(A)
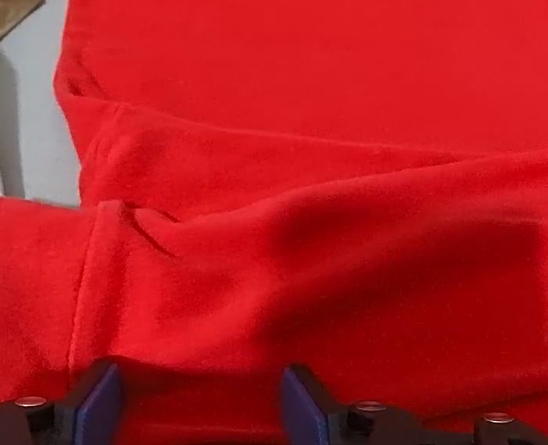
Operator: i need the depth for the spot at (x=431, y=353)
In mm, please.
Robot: ~167 millimeters
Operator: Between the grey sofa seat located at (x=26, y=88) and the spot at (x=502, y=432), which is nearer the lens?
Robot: the spot at (x=502, y=432)
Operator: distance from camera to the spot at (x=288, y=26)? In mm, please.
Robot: ~302 millimeters
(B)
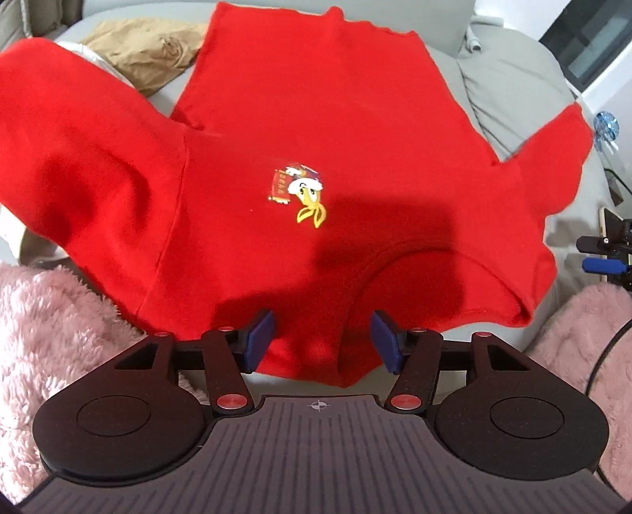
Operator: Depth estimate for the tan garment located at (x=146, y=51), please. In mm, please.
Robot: ~218 millimeters
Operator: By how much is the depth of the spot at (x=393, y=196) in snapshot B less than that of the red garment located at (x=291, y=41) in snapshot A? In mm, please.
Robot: 63 millimeters
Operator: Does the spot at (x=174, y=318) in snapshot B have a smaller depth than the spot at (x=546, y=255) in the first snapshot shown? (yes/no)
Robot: yes
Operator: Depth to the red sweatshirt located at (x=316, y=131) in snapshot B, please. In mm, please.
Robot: ~257 millimeters
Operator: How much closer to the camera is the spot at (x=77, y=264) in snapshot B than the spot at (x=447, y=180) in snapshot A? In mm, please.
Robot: 82 millimeters
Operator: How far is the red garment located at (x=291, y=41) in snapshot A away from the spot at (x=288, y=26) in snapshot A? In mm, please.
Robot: ~13 millimeters
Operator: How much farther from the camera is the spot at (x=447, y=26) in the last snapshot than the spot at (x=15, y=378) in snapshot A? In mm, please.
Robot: 333 millimeters
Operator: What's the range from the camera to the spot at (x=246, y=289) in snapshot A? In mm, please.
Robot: ~168 millimeters
